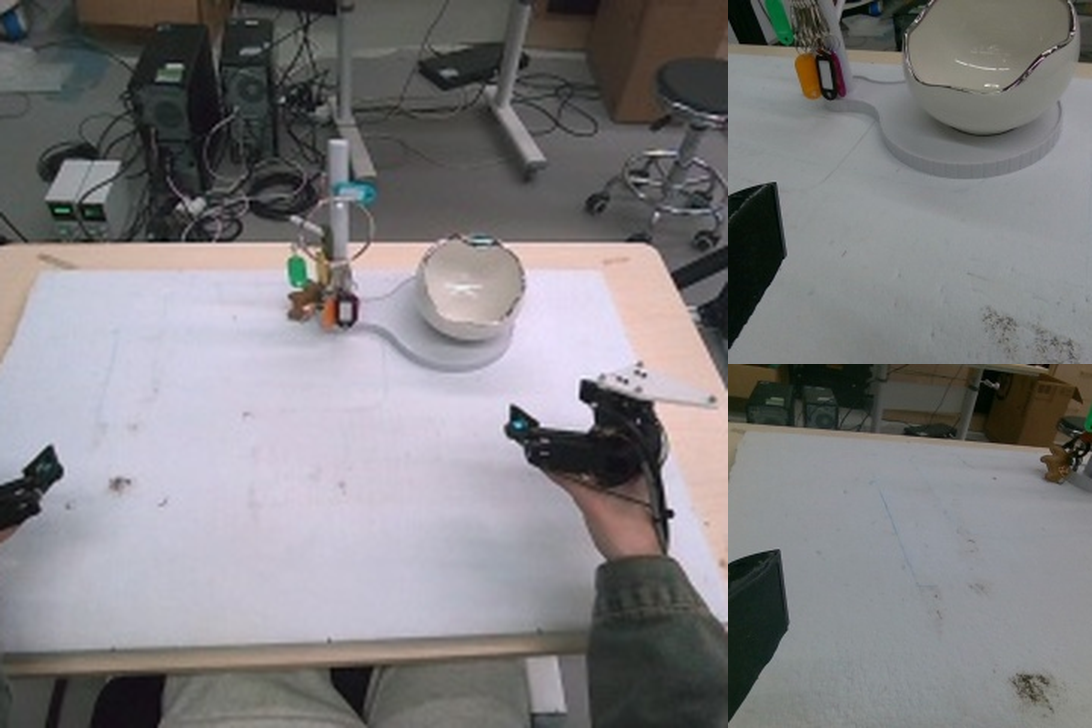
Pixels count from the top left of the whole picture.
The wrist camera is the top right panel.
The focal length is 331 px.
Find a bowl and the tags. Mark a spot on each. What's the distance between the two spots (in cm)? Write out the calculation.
Bowl: pixel (992, 69), depth ≈ 30.0 cm
Tags: pixel (821, 71), depth ≈ 32.8 cm
Difference across the image ≈ 16.3 cm
Depth difference = 32.8 − 30.0 = 2.8 cm
Distance = √(difference across the image² + depth difference²) = √(16.3² + 2.8²) = 16.5 cm
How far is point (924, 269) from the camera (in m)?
0.21
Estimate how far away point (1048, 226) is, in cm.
22.1
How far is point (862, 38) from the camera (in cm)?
234.1
